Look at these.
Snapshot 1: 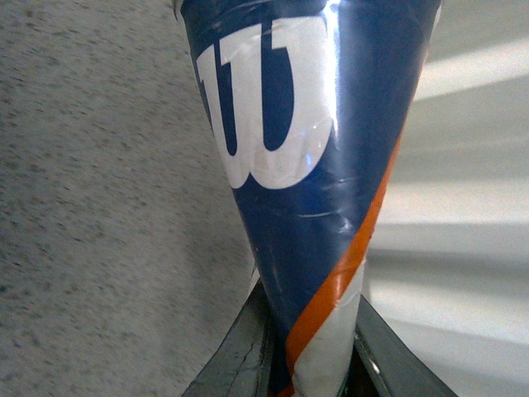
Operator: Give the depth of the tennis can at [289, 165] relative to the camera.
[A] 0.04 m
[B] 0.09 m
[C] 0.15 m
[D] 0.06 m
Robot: D
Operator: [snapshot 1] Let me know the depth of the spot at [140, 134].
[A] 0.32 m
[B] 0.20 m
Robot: B
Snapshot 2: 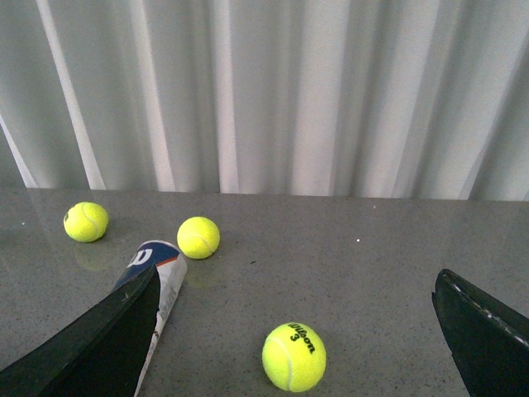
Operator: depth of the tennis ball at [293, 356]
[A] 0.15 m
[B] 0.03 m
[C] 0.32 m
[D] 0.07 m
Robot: C
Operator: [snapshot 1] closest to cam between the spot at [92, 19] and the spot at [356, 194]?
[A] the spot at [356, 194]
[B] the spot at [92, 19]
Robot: A
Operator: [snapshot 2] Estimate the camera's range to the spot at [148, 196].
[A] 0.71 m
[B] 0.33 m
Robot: A
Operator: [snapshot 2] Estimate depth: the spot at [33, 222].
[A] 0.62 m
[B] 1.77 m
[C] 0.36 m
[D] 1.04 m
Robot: A
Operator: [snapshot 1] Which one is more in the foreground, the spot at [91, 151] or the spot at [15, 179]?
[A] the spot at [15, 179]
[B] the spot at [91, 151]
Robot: A
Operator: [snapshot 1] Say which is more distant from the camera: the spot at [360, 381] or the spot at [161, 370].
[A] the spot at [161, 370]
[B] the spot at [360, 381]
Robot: A
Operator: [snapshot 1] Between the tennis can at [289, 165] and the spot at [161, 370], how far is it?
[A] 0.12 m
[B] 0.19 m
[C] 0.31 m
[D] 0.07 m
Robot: B
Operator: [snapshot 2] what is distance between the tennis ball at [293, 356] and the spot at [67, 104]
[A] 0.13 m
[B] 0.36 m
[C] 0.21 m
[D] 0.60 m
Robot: D
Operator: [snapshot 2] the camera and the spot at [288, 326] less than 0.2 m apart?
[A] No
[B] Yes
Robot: A
